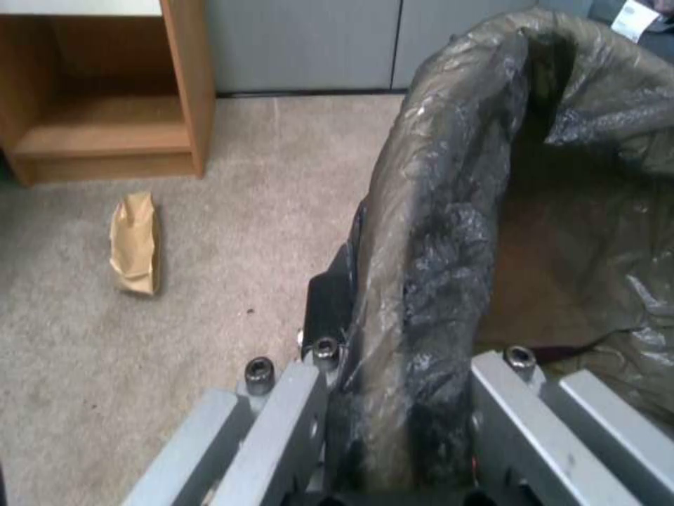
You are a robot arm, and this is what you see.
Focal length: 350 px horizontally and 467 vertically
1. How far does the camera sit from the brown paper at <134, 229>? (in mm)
That's 711 mm.
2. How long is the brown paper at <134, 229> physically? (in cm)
Roughly 19.0 cm.
